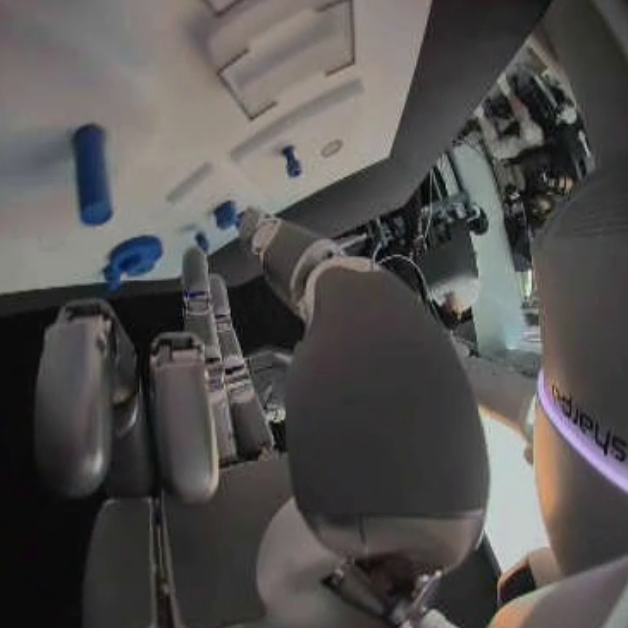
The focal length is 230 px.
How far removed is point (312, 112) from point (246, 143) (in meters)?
0.053

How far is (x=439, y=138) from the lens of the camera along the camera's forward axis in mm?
295

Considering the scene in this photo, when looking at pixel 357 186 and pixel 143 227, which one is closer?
pixel 143 227

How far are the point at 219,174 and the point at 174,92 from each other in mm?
88

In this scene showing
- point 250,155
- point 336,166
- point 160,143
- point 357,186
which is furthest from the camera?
point 357,186

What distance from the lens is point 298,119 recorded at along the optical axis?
0.502 feet

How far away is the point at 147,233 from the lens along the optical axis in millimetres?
191

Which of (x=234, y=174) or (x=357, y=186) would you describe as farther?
(x=357, y=186)

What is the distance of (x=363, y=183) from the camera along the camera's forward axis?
1.195 feet

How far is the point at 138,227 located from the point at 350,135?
0.221 m

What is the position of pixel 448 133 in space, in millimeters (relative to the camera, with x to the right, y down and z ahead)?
(211, -218, 287)

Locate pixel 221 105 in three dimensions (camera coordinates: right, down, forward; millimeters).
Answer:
(-54, -104, 114)

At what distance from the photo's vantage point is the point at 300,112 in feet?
0.482

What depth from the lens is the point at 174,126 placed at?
10.7cm

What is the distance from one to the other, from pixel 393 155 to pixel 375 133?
95 millimetres

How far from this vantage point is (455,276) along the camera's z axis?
142.9 centimetres

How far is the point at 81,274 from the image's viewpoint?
17.2 centimetres

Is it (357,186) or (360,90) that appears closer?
(360,90)

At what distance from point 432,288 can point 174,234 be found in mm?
1560

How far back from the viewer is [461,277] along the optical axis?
1.424 metres

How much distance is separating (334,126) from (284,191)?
0.342 feet

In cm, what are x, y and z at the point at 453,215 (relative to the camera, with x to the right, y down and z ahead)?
(97.8, -53.9, 142.3)

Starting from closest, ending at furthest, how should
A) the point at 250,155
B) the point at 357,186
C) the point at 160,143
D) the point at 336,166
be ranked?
1. the point at 160,143
2. the point at 250,155
3. the point at 336,166
4. the point at 357,186
